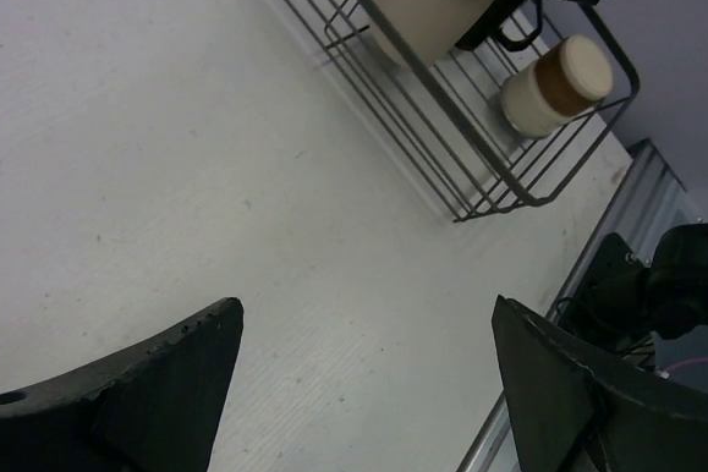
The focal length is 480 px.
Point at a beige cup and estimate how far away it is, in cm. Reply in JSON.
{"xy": [561, 83], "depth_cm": 43.9}
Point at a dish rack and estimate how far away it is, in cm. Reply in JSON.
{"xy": [412, 100], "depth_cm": 46.3}
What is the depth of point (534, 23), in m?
0.610
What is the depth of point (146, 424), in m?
0.090
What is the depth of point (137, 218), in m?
0.316
